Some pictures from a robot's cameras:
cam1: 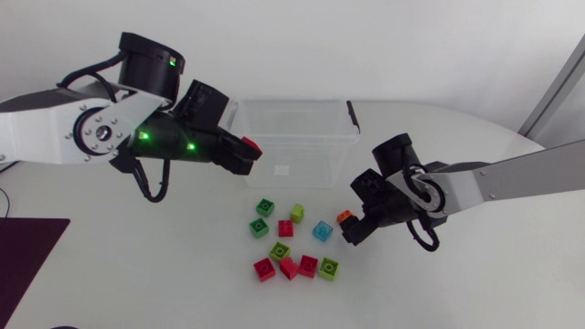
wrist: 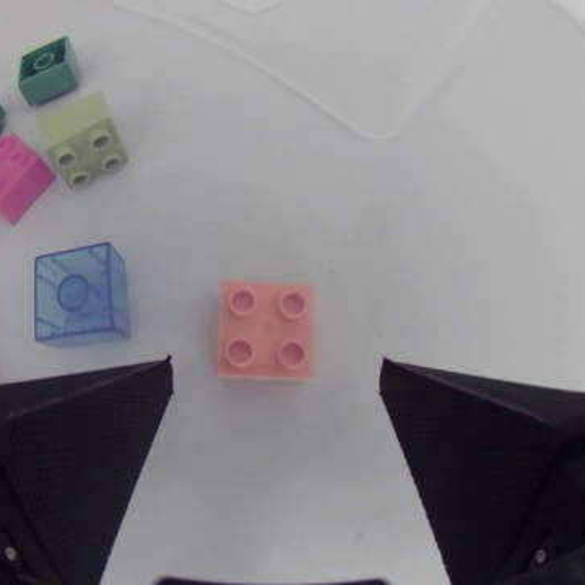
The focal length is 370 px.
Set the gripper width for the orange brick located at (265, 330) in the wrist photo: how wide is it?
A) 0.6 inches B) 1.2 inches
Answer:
B
